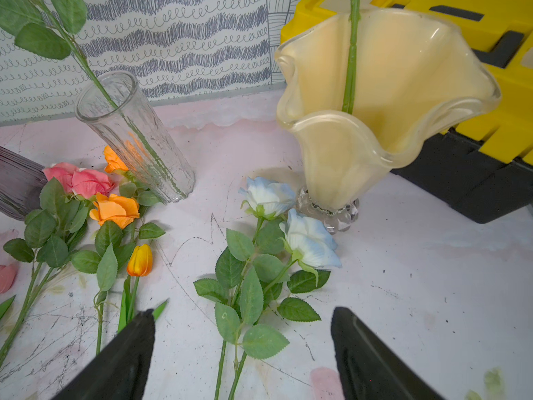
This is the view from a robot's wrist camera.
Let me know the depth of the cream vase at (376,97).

22.8cm

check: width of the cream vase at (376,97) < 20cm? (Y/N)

Y

